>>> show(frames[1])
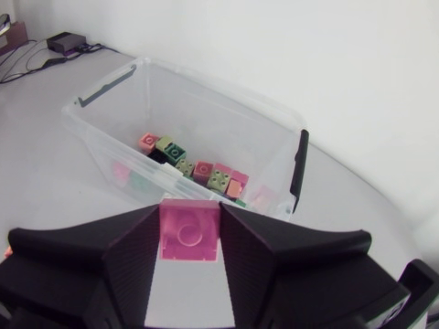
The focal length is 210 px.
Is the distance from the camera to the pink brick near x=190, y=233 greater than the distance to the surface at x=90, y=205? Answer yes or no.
No
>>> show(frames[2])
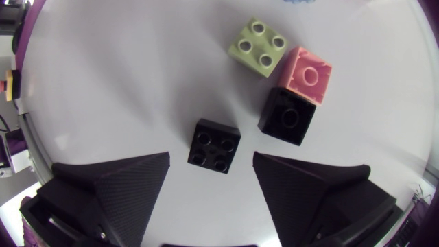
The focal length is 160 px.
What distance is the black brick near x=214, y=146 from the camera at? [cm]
10.7 cm
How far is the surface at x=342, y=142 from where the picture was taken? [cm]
11.5 cm
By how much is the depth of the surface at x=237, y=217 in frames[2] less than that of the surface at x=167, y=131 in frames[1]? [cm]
24.5 cm
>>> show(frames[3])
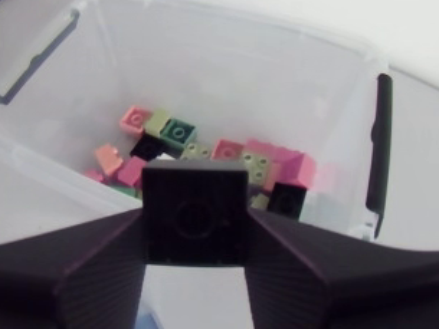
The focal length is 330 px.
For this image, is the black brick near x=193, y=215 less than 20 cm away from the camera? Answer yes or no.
Yes
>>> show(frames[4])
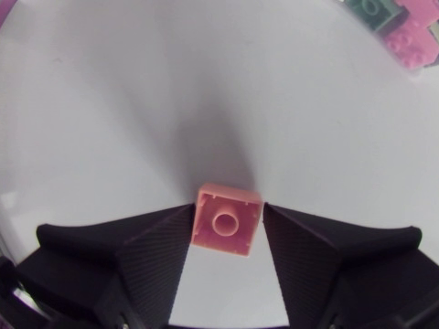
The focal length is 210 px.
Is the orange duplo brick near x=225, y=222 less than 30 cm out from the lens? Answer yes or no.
Yes
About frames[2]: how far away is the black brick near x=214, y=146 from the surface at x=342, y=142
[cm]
12.9 cm
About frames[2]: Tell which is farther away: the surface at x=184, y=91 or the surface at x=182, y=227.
The surface at x=182, y=227
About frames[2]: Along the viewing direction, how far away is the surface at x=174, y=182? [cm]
13.6 cm
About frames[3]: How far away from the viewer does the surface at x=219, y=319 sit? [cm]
29.5 cm
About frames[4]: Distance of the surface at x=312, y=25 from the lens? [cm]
10.3 cm
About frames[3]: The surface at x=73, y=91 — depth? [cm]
29.8 cm
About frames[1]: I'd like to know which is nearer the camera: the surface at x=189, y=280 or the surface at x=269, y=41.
The surface at x=189, y=280
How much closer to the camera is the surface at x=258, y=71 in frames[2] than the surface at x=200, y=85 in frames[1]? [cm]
20.5 cm
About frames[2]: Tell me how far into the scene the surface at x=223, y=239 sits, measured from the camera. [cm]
14.7 cm
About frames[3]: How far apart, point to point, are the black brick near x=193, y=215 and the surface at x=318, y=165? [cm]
24.0 cm
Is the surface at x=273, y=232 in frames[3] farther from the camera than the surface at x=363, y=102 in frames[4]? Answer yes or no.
No
